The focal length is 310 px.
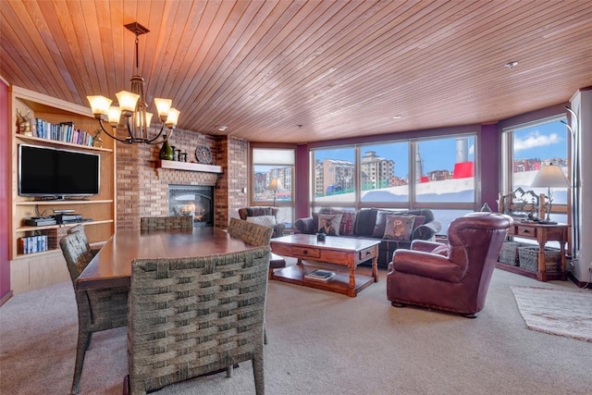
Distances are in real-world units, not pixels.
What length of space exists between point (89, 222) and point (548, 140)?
21.8 ft

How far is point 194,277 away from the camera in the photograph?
3.85 ft

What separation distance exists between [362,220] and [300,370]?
12.1ft

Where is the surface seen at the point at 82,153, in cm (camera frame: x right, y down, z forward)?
(-298, -62, 433)

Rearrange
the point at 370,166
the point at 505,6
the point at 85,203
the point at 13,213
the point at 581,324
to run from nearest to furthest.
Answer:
the point at 505,6
the point at 581,324
the point at 13,213
the point at 85,203
the point at 370,166

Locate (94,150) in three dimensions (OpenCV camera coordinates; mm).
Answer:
(-2960, -694, 4559)

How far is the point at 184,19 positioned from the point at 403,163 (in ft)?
16.8

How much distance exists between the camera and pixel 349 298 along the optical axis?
10.6 feet

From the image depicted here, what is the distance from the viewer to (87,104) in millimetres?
4246

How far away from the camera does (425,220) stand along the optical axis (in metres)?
4.79

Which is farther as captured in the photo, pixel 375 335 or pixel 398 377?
pixel 375 335

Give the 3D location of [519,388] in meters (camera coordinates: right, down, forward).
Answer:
(1.26, 1.07, 1.75)

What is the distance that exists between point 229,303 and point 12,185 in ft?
12.1

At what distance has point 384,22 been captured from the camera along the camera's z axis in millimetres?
2236

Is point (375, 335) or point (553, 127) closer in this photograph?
point (375, 335)

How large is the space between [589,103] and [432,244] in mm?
2481

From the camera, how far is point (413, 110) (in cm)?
462

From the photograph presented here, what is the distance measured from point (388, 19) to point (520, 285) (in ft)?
11.2

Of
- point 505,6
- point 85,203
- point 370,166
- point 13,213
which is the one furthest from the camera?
point 370,166

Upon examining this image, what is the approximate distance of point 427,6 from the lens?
6.72 feet

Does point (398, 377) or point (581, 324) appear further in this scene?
point (581, 324)

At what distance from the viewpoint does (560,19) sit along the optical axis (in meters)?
2.21

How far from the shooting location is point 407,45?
8.48ft
